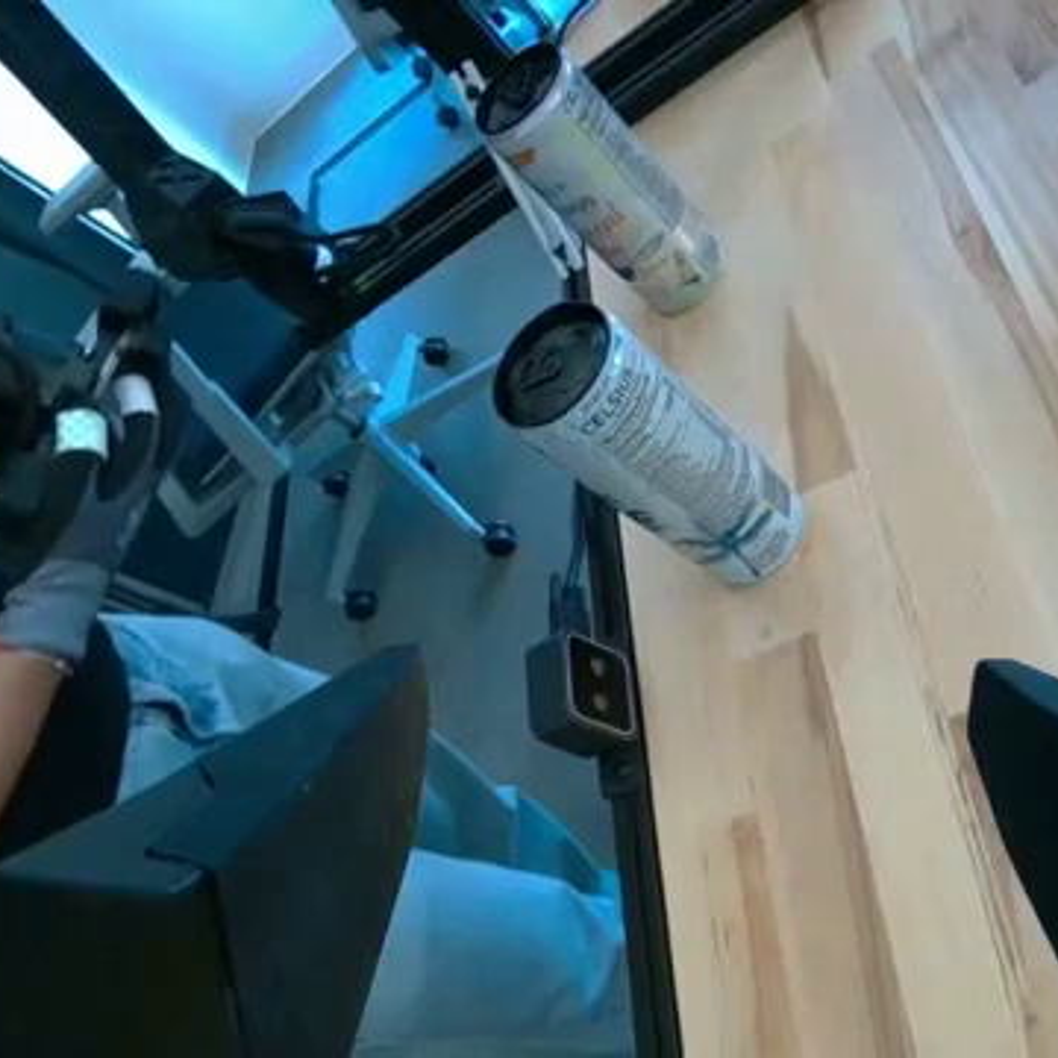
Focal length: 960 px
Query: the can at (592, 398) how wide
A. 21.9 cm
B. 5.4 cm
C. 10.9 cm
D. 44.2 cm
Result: B. 5.4 cm
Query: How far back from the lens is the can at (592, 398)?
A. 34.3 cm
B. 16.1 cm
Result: A. 34.3 cm
